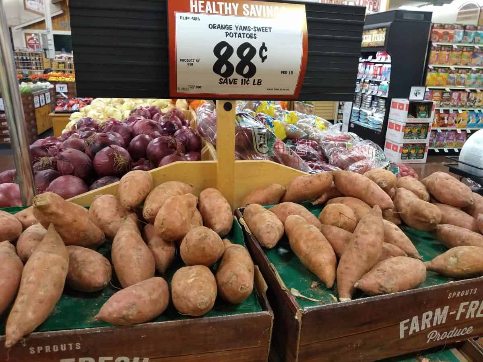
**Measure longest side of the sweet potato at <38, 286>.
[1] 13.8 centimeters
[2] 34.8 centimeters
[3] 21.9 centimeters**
[3] 21.9 centimeters

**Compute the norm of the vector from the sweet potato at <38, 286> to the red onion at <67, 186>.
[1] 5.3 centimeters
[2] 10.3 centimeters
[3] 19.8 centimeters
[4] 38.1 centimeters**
[4] 38.1 centimeters

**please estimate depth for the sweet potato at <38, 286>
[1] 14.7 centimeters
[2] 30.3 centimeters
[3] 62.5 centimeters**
[3] 62.5 centimeters

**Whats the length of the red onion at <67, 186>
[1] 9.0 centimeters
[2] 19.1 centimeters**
[1] 9.0 centimeters

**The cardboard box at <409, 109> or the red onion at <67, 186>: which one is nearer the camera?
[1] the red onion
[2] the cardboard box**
[1] the red onion

